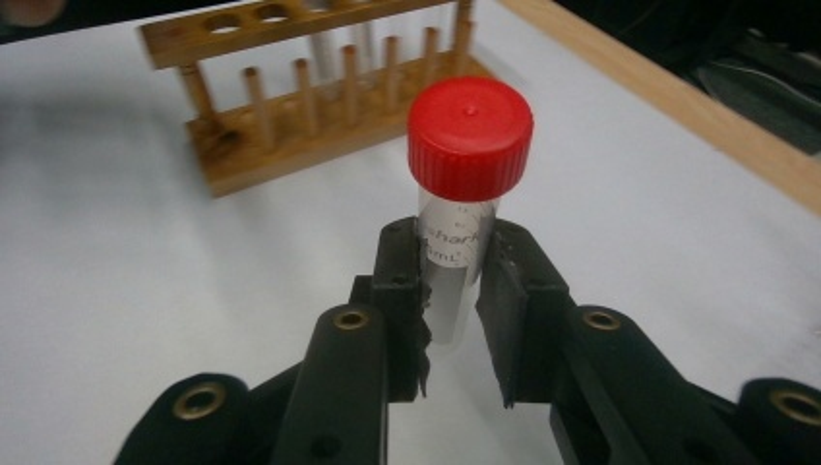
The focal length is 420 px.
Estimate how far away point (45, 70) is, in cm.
35.1
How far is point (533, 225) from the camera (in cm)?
27.4
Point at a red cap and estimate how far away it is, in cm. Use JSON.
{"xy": [469, 119], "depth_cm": 6.5}
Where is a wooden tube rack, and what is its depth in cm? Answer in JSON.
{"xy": [264, 140], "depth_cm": 27.4}
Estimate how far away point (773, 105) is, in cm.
143.5
